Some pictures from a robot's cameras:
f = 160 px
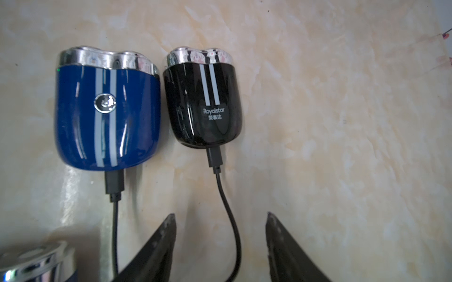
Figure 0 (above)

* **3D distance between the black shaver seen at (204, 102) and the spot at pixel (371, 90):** 25.3 centimetres
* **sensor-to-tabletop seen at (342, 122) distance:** 19.2 centimetres
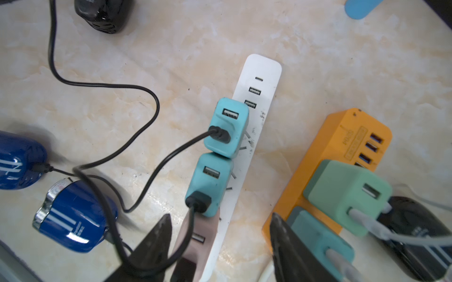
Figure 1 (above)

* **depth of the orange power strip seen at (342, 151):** 15.5 centimetres
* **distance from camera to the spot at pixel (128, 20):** 20.4 centimetres
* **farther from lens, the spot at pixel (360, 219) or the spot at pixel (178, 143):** The spot at pixel (178, 143)
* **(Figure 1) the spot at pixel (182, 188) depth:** 18.6 centimetres
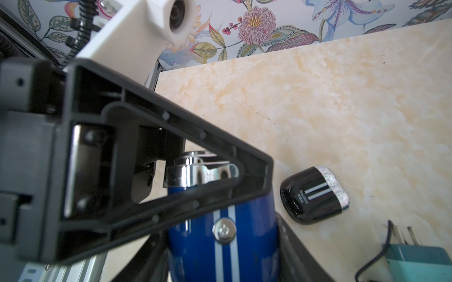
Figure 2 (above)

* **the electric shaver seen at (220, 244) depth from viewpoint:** 6.9 centimetres
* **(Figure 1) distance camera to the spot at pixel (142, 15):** 20.4 centimetres
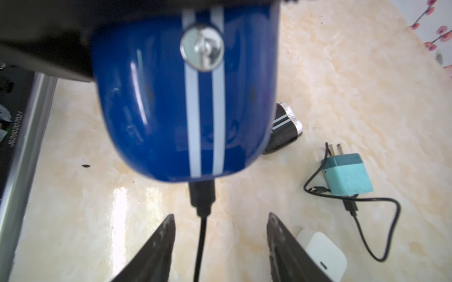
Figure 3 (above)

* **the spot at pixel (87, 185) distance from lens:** 18.2 centimetres
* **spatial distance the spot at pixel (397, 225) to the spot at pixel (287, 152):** 16.4 centimetres
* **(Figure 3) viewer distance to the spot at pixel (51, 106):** 21.0 centimetres
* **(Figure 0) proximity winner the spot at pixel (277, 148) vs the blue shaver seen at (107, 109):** The blue shaver seen at (107, 109)
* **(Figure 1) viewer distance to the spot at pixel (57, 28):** 20.6 centimetres
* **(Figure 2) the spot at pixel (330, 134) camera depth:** 25.0 centimetres
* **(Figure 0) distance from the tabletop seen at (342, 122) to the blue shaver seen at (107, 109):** 23.5 centimetres
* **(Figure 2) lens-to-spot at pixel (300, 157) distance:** 24.3 centimetres
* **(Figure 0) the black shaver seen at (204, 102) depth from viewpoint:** 10.7 centimetres
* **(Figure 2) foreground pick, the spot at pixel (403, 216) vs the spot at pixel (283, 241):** The spot at pixel (283, 241)
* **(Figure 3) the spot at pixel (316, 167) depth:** 22.3 centimetres
